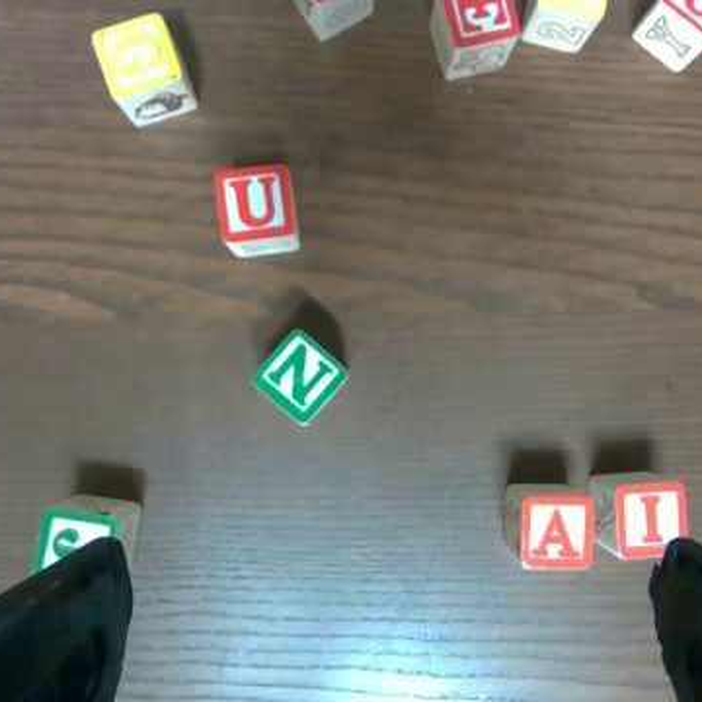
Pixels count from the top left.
Query: Suppose the picture is rotated 360 degrees. Which side of the gripper would the cube located at (258, 225) then be on, right or left? Return JSON.
Result: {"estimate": "left"}
Query: If the cube located at (258, 225) were packed so it is in the same image column as the yellow block located at (137, 55), would that mean pushing it left? Return JSON.
Result: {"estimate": "yes"}
